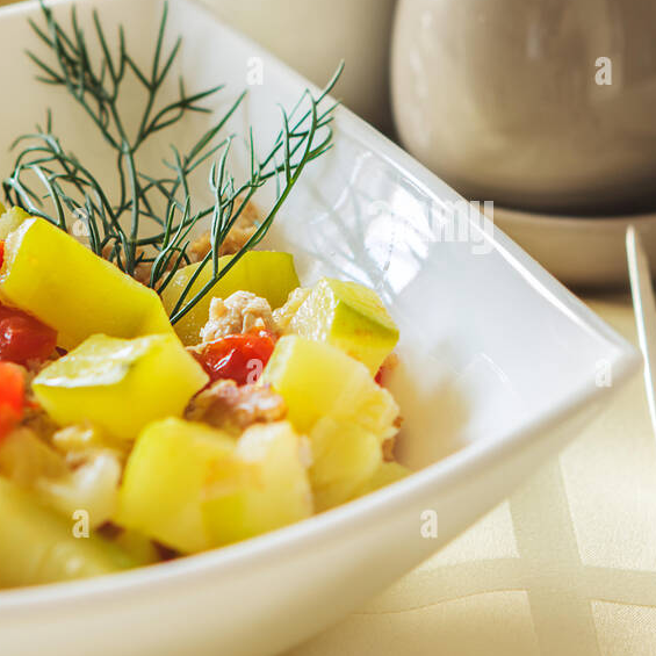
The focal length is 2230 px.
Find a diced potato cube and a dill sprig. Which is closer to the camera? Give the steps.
Diced potato cube: pixel (23, 539), depth ~ 33.8 cm
Dill sprig: pixel (168, 195), depth ~ 41.9 cm
Compare the depths: 33.8 < 41.9
Closer: diced potato cube
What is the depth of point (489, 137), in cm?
47.6
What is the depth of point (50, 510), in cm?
34.6
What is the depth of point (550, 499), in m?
0.42
